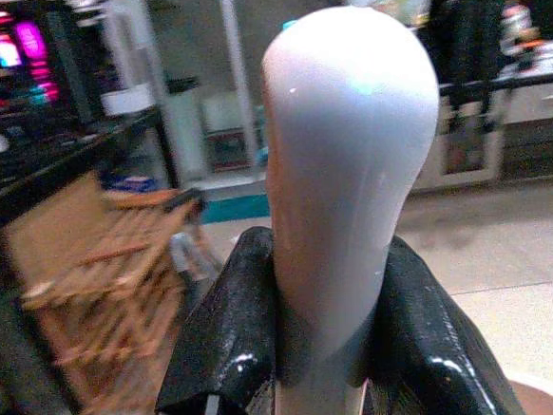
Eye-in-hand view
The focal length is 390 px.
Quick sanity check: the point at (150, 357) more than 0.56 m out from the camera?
yes
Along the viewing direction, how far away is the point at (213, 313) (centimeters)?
The depth is 6.4 cm.
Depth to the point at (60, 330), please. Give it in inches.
Estimated at 35.3 in.
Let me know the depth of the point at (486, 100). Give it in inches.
Somewhere near 40.4 in.
